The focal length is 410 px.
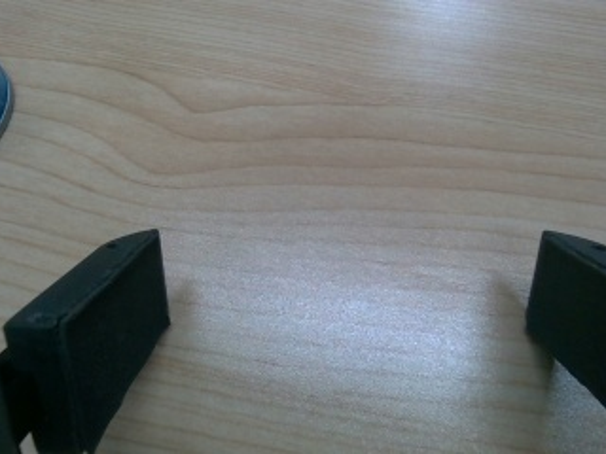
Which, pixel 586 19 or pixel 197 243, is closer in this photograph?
pixel 197 243

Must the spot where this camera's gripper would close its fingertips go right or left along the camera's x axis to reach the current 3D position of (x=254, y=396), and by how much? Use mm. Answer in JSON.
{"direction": "left", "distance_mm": 22}

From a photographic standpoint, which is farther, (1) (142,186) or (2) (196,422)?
(1) (142,186)

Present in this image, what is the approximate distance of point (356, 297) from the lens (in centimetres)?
10.3

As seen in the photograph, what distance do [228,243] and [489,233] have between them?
2.77 inches

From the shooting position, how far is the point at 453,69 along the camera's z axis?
138 millimetres

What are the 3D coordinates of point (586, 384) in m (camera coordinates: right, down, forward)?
(0.051, 0.028, 0.073)

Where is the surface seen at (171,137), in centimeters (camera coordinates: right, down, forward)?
(-4.0, -2.8, 12.7)

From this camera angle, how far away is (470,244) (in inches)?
4.29

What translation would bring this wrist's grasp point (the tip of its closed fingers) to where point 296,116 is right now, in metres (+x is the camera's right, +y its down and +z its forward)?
(-0.013, -0.041, 0.017)

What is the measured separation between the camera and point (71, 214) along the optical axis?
115mm

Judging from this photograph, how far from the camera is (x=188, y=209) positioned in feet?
0.378

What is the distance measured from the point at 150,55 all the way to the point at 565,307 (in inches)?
5.64

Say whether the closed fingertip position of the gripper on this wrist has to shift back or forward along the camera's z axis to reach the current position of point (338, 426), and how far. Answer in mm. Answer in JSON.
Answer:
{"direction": "back", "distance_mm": 22}

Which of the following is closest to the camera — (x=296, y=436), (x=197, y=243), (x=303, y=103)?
(x=296, y=436)

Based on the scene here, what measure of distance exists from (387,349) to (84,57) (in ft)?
0.453

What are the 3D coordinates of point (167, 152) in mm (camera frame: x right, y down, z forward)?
(-41, -22, 124)

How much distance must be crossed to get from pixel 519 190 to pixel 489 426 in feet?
0.211

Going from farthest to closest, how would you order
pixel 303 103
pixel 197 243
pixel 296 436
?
1. pixel 303 103
2. pixel 197 243
3. pixel 296 436

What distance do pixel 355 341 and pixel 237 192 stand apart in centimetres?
5.2

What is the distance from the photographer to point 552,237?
0.262 feet

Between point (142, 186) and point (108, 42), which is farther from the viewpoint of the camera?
point (108, 42)

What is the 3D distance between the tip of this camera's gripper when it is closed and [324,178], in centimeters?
2.2

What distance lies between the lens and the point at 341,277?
105 mm

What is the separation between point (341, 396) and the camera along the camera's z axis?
3.64 inches

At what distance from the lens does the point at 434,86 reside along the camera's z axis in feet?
0.441

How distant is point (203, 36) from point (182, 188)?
6.4 centimetres
